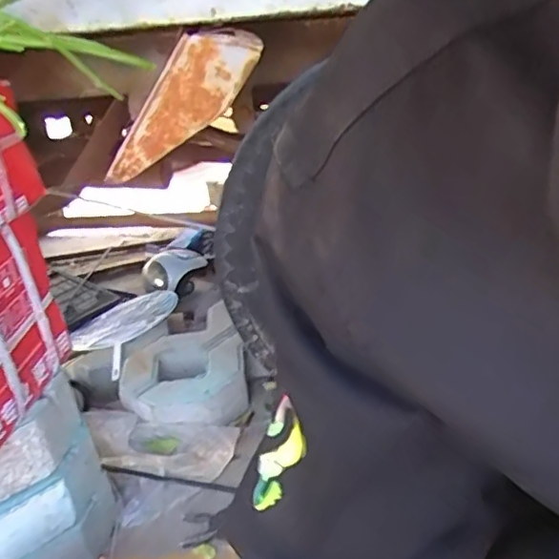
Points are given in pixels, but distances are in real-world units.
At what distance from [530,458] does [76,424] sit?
2.039ft

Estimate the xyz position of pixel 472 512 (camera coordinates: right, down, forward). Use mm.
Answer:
(95, 115, 286)

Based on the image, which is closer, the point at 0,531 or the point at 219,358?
the point at 0,531

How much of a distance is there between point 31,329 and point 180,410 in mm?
293

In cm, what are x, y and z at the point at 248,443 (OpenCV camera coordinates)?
(-4.7, 24.7, 87.7)

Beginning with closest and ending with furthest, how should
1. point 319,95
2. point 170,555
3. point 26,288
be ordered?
1. point 319,95
2. point 26,288
3. point 170,555

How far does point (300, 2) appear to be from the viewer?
2.031ft

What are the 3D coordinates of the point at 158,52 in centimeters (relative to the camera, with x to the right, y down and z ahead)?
(-17.7, -33.2, 85.0)

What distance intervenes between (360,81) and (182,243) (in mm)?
1257

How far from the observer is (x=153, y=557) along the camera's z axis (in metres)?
0.72

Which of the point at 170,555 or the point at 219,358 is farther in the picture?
the point at 219,358

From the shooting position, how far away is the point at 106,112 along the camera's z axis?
1.07 meters

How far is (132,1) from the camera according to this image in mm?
651

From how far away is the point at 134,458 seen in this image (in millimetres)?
838

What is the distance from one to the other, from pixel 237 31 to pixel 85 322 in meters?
0.71

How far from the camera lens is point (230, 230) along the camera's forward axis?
74.6 cm

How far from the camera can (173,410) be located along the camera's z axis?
87.3 cm

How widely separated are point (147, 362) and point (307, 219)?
79.2 centimetres

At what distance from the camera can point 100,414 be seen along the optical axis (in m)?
0.90

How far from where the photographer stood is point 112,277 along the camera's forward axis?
1.38 m

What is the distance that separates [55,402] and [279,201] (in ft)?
1.81

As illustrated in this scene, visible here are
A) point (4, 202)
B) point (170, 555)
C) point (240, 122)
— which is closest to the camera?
point (4, 202)
